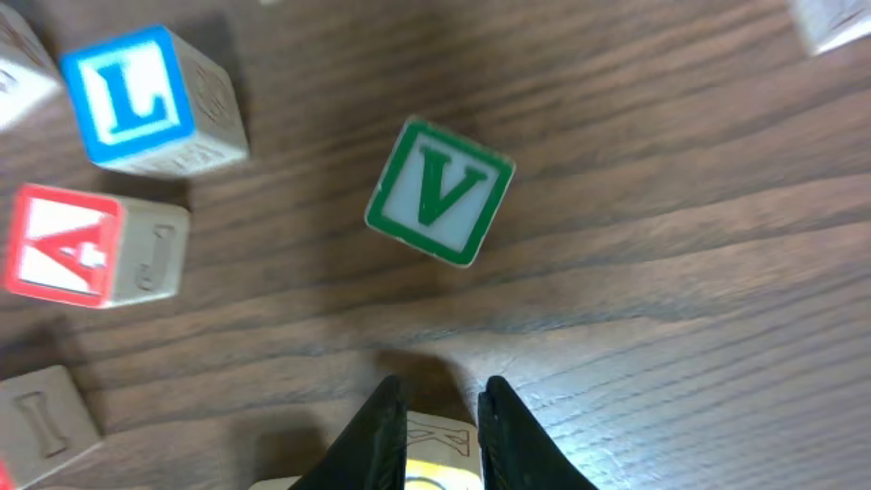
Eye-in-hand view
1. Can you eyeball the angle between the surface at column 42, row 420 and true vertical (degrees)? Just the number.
4
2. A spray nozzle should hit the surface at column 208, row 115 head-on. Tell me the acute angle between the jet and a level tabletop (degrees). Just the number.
1
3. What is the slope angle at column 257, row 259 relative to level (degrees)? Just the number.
0
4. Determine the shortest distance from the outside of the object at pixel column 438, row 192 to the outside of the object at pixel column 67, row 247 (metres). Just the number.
0.063
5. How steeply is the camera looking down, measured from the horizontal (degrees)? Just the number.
87
